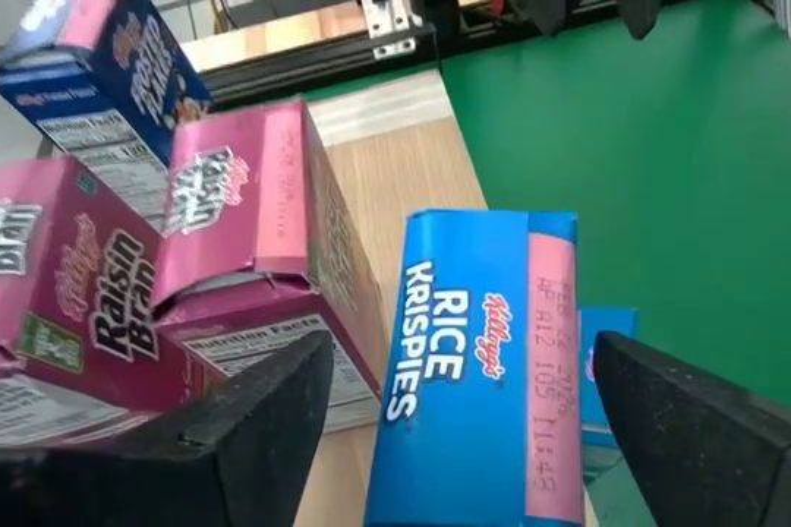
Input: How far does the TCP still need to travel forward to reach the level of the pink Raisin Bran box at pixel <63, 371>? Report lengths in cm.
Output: 0.9 centimeters
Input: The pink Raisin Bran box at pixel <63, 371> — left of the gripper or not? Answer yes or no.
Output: yes
